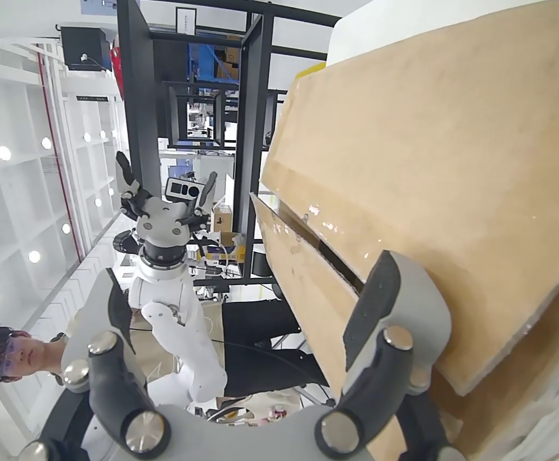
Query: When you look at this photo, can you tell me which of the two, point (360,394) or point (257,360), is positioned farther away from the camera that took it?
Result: Point (257,360)
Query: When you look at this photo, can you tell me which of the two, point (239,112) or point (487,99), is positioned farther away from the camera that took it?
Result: Point (239,112)
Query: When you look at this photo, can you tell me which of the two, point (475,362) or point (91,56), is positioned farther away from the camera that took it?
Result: Point (91,56)
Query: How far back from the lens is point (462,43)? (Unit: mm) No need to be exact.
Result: 100mm
